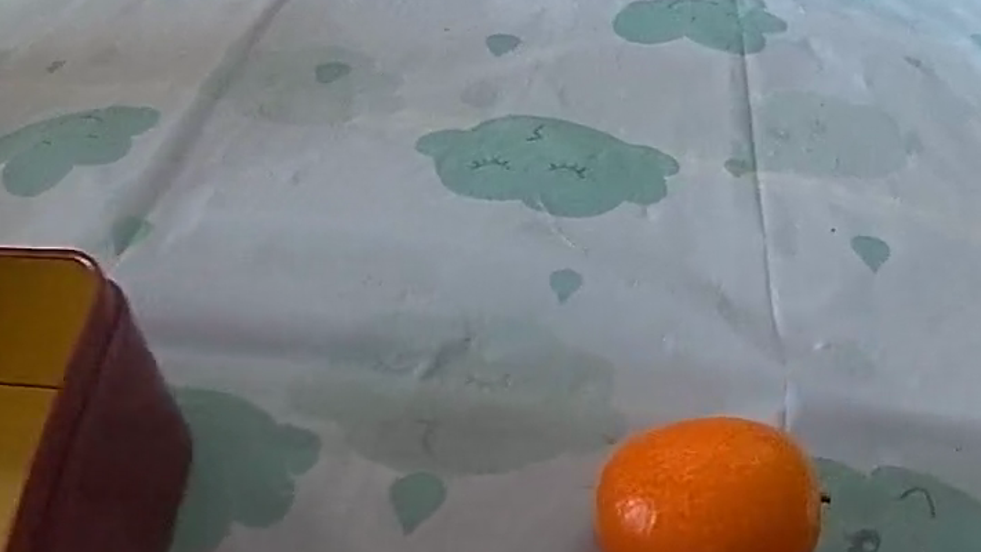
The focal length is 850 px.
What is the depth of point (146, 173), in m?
0.21
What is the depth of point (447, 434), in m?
0.18
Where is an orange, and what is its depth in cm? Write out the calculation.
Location: (707, 512)
Edges: (593, 513), (823, 513)
Apparent size = 823 − 593 = 230 px
Real size ≈ 4.1 cm
Distance = focal length × real size ÷ apparent size = 850 × 4.1 ÷ 230 = 15.2 cm
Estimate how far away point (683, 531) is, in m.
0.14
